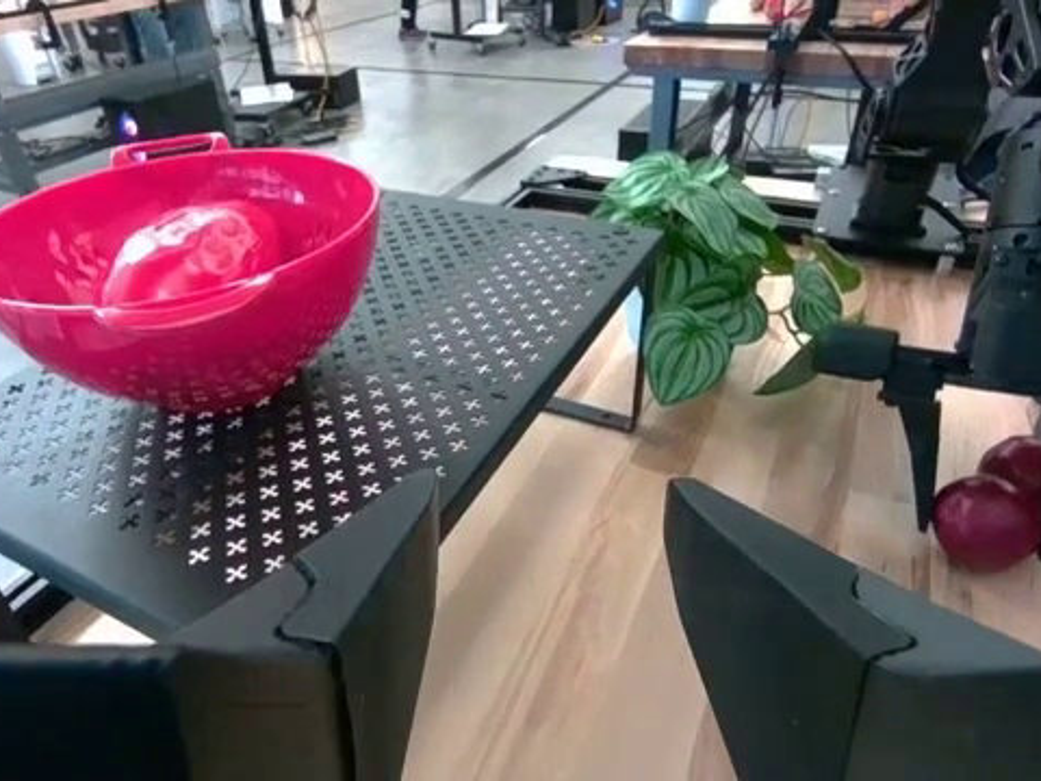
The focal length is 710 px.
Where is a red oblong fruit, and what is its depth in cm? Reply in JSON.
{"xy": [185, 248], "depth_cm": 24.1}
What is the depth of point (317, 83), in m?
4.873
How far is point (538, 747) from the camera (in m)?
0.307
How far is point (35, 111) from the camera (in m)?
3.125
